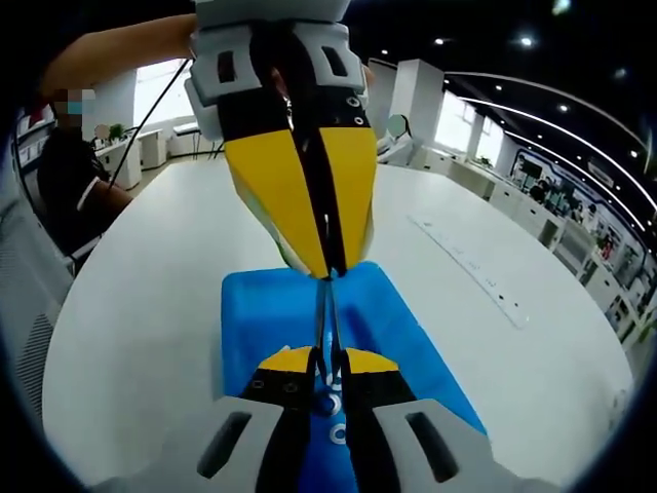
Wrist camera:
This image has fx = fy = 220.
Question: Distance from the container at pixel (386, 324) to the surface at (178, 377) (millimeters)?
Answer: 168

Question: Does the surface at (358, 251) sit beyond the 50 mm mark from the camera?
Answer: Yes

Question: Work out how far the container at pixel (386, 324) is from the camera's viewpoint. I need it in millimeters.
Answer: 157

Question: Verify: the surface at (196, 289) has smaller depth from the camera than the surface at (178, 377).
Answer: No

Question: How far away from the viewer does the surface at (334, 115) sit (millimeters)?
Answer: 66

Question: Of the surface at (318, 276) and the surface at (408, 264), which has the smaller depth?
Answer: surface at (318, 276)

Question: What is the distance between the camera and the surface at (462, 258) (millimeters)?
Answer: 311

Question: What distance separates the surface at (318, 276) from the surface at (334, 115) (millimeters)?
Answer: 55

